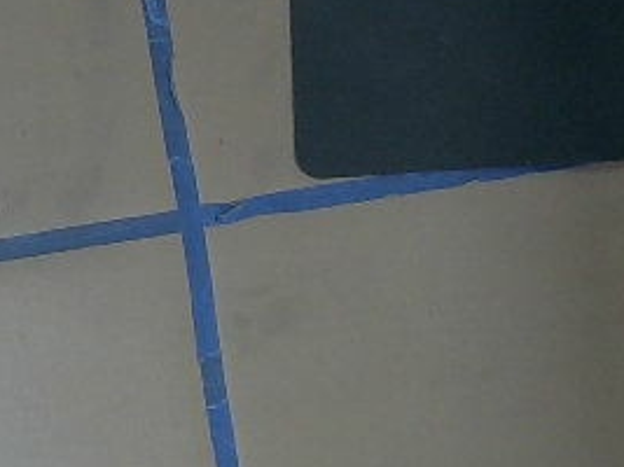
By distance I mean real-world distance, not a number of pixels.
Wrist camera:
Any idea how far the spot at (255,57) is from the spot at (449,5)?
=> 8.4 cm
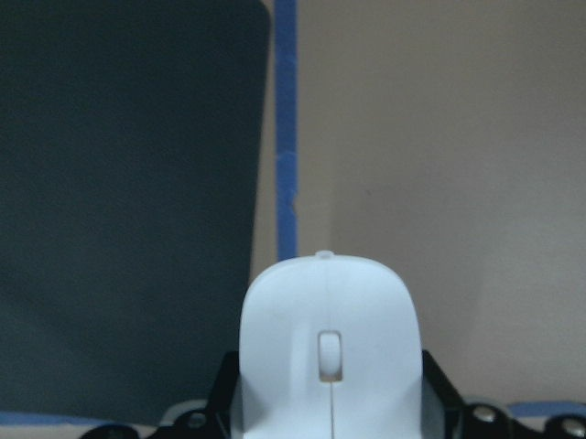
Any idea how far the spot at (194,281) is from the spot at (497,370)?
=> 16.7 cm
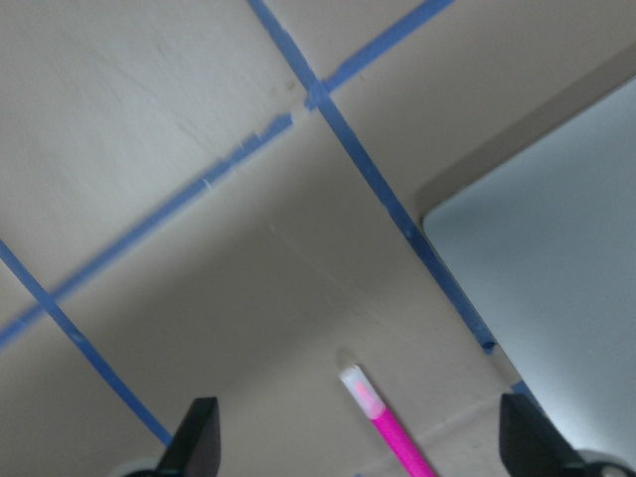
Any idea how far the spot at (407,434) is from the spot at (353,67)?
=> 26.9 cm
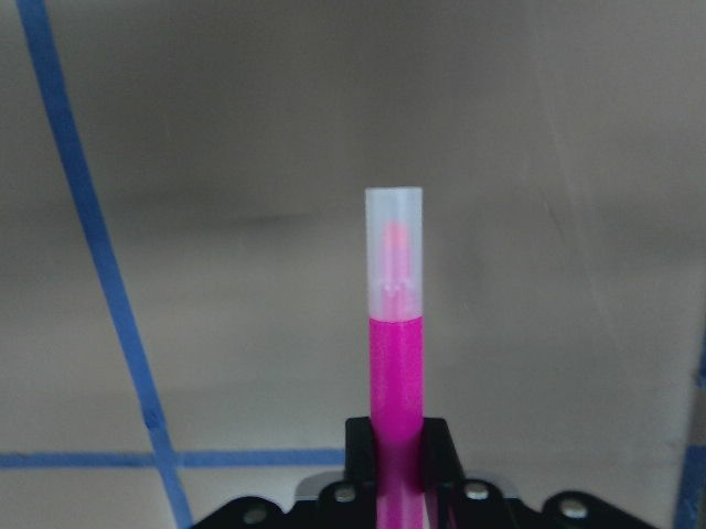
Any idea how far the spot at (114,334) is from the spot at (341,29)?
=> 16.0 cm
